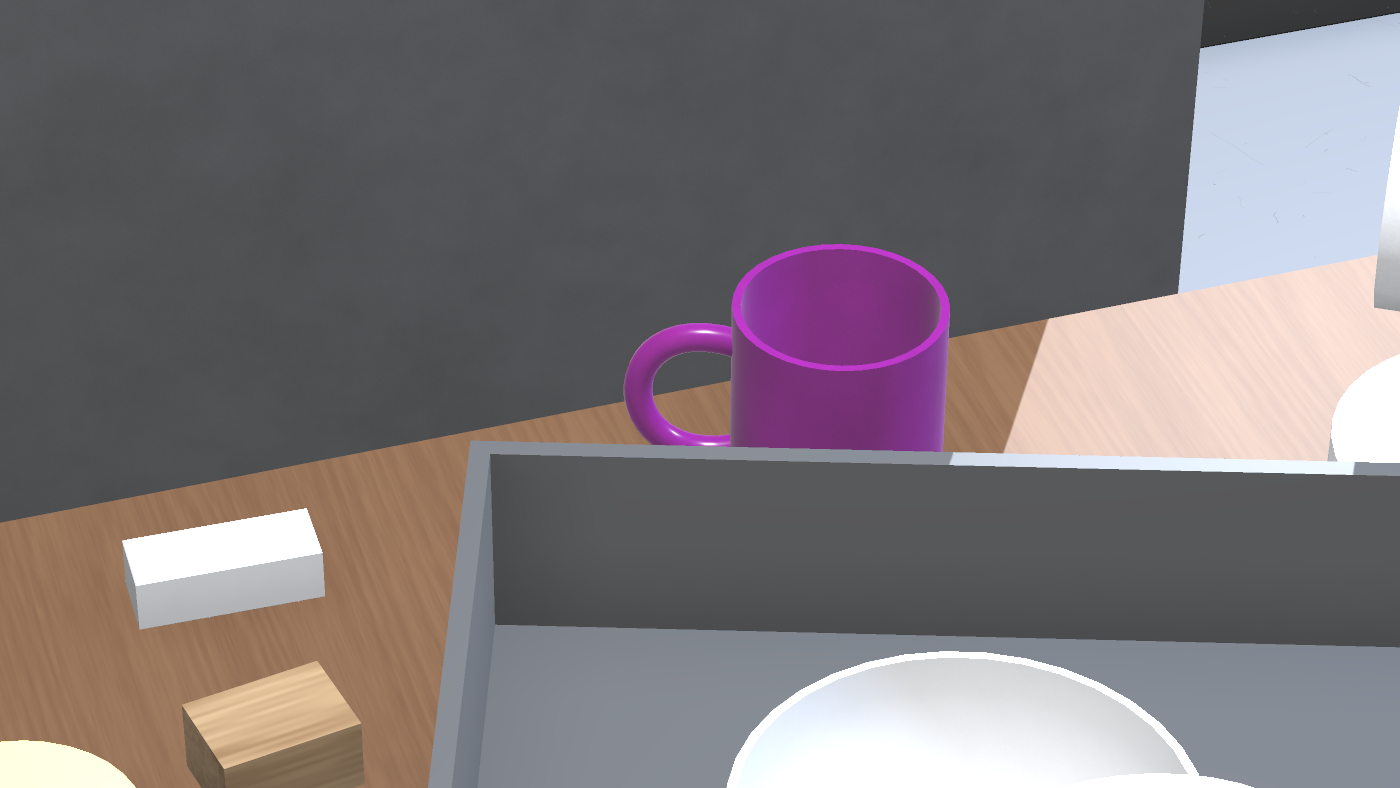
Judging by eye, the block located at (275, 734) is 4 feet from the camera.
The distance between the lens and the spot at (1329, 50) is 10 feet.
The distance between the camera and the mug located at (825, 327) comes out to 5 feet.
The distance between the lens and the spot at (702, 376) is 7 feet.
The segment joining the spot at (160, 194) and the spot at (1329, 50) has a length of 5 feet.
